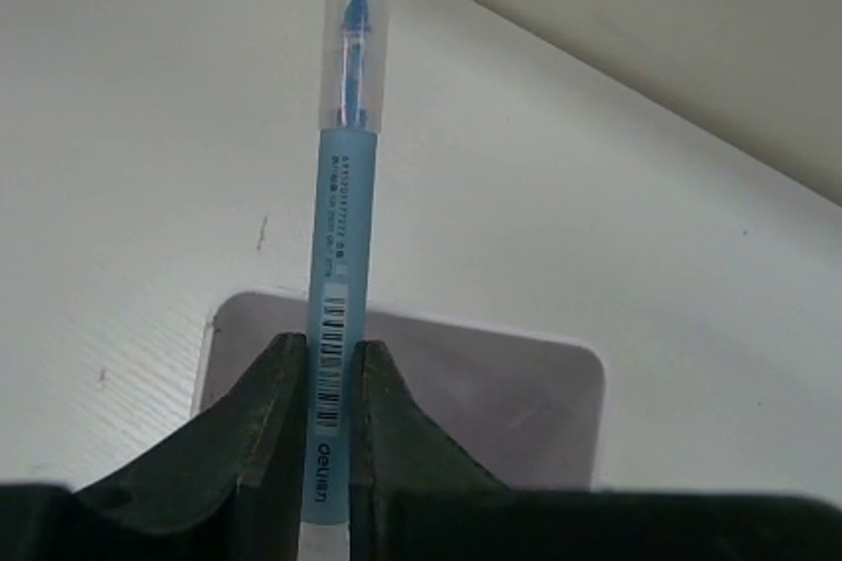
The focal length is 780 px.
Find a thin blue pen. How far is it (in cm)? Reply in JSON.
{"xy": [352, 81], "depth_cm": 14.4}
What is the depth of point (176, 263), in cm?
32.8
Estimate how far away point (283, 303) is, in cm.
18.1
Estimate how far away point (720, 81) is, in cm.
37.4
